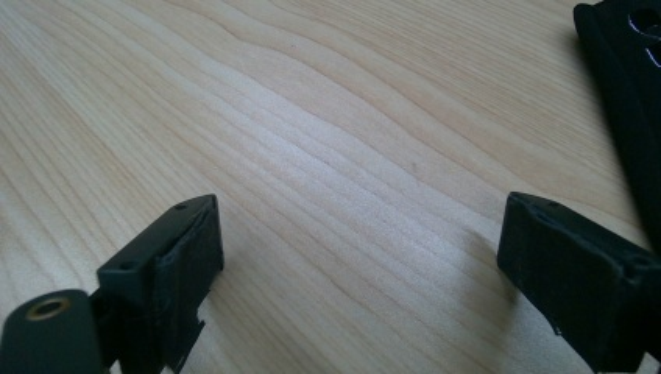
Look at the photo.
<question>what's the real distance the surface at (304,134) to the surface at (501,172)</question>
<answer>They're about 0.070 m apart.</answer>
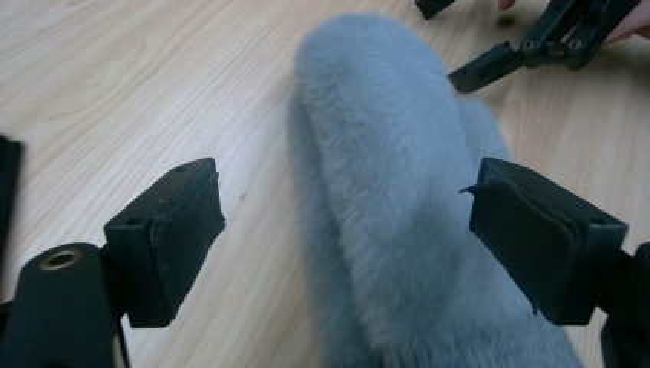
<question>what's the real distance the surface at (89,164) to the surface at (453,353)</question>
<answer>They're about 0.195 m apart.</answer>
